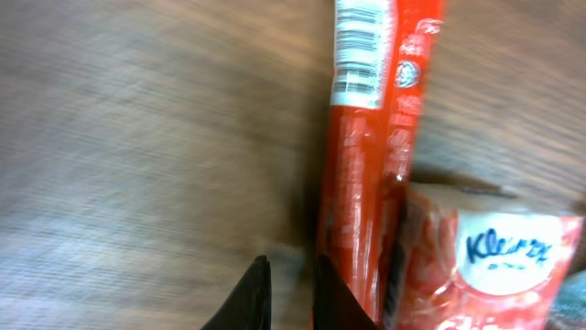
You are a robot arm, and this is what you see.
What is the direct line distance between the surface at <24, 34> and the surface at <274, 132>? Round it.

3 inches

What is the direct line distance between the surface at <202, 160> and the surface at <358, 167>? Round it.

2 inches

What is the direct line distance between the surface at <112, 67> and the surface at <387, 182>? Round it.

3 inches

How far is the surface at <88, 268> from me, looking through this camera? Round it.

4 inches

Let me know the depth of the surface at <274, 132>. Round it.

4 inches

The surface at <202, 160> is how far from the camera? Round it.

4 inches

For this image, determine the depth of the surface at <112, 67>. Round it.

3 inches

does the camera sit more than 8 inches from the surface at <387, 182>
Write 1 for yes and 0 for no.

0

